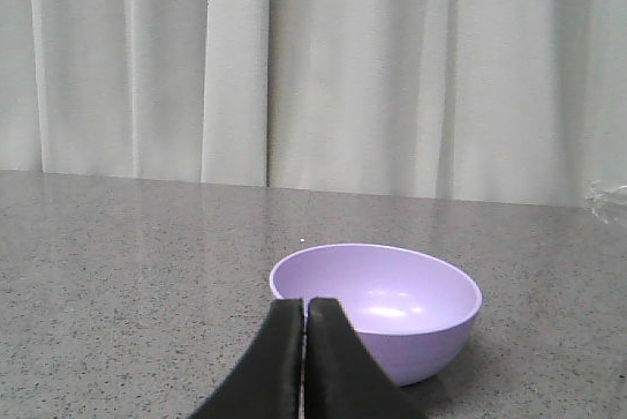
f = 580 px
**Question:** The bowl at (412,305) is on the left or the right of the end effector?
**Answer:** Right

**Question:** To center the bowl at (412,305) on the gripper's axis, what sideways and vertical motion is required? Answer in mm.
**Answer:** Right by 76 millimetres / down by 147 millimetres

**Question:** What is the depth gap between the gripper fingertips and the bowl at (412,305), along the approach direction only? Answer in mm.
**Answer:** ~252 millimetres

